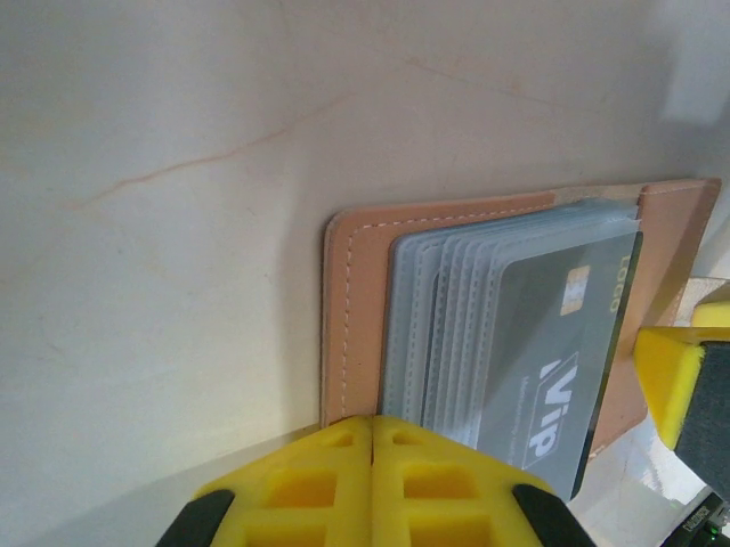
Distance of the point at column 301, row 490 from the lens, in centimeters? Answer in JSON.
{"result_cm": 7.3}
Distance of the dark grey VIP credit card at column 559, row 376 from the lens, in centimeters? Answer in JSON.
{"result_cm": 10.4}
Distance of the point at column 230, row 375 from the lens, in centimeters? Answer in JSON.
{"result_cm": 7.1}
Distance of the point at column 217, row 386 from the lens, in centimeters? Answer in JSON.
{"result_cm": 7.0}
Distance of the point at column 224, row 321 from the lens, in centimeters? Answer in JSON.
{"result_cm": 6.8}
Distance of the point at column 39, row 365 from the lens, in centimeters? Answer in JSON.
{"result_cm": 5.5}
